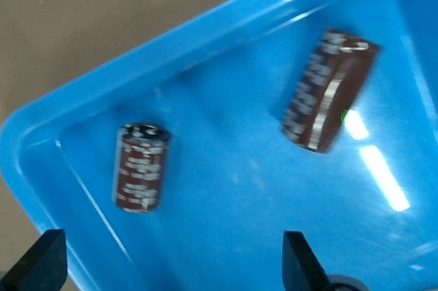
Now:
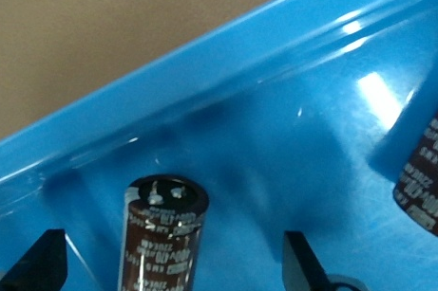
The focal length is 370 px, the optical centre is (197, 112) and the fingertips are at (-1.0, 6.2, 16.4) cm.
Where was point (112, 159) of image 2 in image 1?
[108, 114]
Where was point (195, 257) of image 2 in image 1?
[164, 172]
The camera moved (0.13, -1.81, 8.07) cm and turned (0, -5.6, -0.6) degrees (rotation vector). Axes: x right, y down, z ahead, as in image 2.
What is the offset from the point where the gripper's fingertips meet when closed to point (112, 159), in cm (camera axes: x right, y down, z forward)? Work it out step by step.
Match in image 1: (108, 114)
Lens distortion: small
With the camera's turn undone = (108, 114) rotated by (0, 5.6, 0.6) degrees = (145, 113)
Disparity in y = 113 - 159 = -46 px
Pixels from centre = 113 - 112 = 1 px
Depth = (focal length * move down - pixels from centre * move ahead) / disparity = (370 * (-1.81) - 1 * 8.07) / (-46) = (-669.7 - 8.07) / (-46) = -677.77 / (-46) = 14.7 cm
Right of the camera = (x - centre x) * depth / focal length = (112 - 197) * 14.7 / 370 = -3.4 cm
Down from the camera = (y - centre y) * depth / focal length = (159 - 112) * 14.7 / 370 = 1.9 cm
Offset = (right, down, depth) - fingertips = (-3.4, 1.9, 14.7) - (-1.0, 6.2, 16.4) = (-2.4, -4.3, -1.7) cm
Is that point where the fingertips would close? no
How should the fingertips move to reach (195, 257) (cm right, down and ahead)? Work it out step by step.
Match in image 1: (164, 172)
Lens distortion: small
With the camera's turn undone = (164, 172) rotated by (0, 5.6, 0.6) degrees = (200, 172)
Disparity in y = 172 - 257 = -85 px
Pixels from centre = 172 - 112 = 60 px
Depth = (focal length * move down - pixels from centre * move ahead) / disparity = (370 * (-1.81) - 60 * 8.07) / (-85) = (-669.7 - 484.2) / (-85) = -1153.9 / (-85) = 13.6 cm
Right of the camera = (x - centre x) * depth / focal length = (195 - 197) * 13.6 / 370 = -0.1 cm
Down from the camera = (y - centre y) * depth / focal length = (257 - 112) * 13.6 / 370 = 5.3 cm
Offset = (right, down, depth) - fingertips = (-0.1, 5.3, 13.6) - (-1.0, 6.2, 16.4) = (0.9, -0.9, -2.8) cm
Is that point where the fingertips would close? maybe
